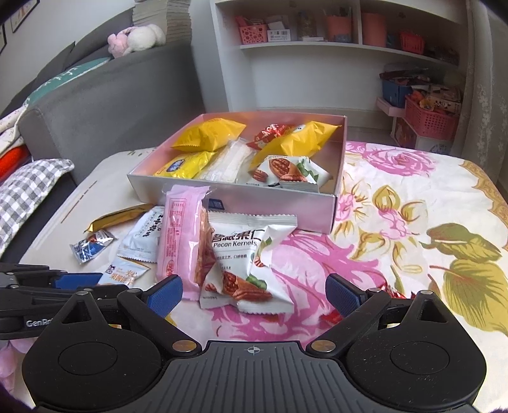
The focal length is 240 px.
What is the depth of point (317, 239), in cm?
20.9
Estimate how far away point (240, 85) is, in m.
0.80
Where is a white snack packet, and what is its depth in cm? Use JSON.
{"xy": [240, 280], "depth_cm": 15.0}
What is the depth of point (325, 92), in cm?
98.3
